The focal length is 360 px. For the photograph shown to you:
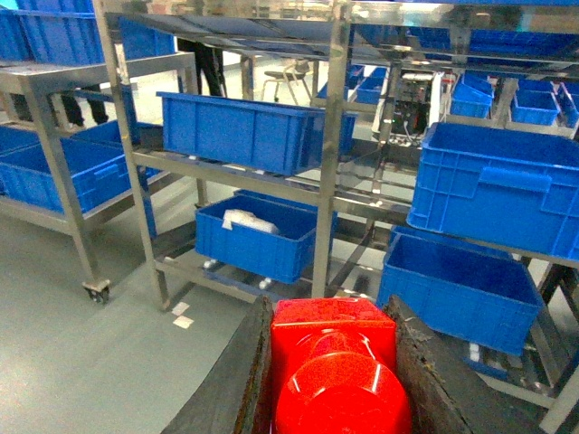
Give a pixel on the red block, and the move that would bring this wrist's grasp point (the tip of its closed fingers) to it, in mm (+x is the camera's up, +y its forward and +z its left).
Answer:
(334, 366), offset (-5, -30, 1)

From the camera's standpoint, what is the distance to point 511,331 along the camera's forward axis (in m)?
0.990

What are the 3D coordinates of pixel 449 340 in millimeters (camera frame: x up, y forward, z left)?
(-371, 1169, -501)

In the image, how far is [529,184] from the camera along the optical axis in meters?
0.609

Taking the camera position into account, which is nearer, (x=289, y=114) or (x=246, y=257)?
(x=289, y=114)

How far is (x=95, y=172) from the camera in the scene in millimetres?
1371

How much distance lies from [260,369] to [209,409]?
0.048 ft

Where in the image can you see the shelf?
[327, 146]

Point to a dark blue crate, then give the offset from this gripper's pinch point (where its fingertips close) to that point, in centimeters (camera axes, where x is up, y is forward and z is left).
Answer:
(254, 131), offset (27.9, 88.6, 11.5)

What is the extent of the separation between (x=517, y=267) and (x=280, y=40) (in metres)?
1.035

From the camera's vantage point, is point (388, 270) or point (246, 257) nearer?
point (388, 270)

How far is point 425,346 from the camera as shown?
77mm

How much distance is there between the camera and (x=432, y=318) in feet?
3.517

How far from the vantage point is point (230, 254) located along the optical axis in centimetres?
130.9

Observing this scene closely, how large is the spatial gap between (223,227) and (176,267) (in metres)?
0.228

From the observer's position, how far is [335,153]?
84.9 centimetres

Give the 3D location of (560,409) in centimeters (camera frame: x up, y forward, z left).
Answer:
(-46.0, 91.0, -66.9)

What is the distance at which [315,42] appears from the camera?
1.014 m

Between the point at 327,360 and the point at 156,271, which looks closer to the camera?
the point at 327,360

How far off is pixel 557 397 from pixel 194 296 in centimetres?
127.7
